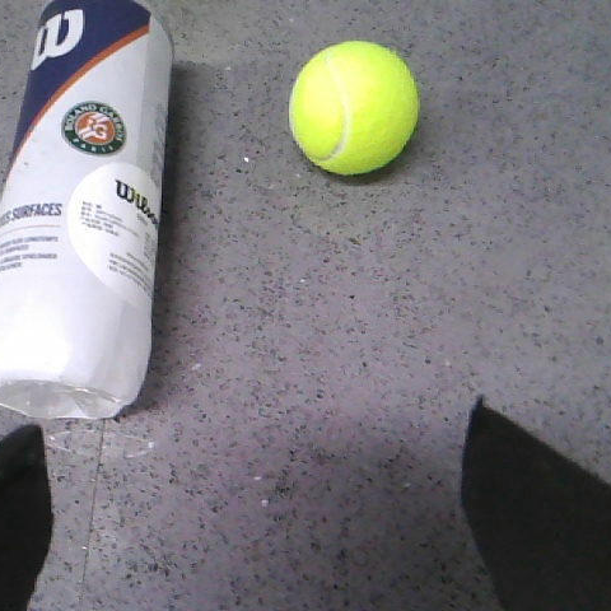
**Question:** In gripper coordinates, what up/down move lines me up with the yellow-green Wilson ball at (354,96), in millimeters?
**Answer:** You'd move 52mm up.

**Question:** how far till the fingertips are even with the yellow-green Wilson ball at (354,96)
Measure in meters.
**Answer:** 0.222m or so.

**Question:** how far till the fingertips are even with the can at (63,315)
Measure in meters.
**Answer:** 0.128m or so.

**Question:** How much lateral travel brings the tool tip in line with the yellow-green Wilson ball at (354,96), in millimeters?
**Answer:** 49mm to the right, roughly.

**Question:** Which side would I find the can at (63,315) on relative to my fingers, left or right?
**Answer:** Left, I think.

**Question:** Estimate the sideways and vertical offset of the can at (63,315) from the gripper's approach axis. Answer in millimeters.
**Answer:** You'd move 75mm to the left and 24mm down.

